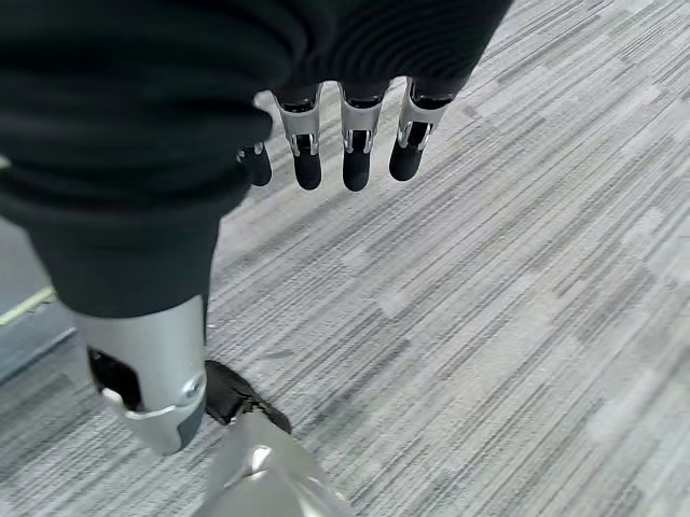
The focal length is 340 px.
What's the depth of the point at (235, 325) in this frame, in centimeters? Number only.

53.3

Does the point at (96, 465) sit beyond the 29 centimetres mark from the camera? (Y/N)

Y.

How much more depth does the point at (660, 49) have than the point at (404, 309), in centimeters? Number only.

23.4

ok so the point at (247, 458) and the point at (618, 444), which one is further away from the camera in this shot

point at (618, 444)

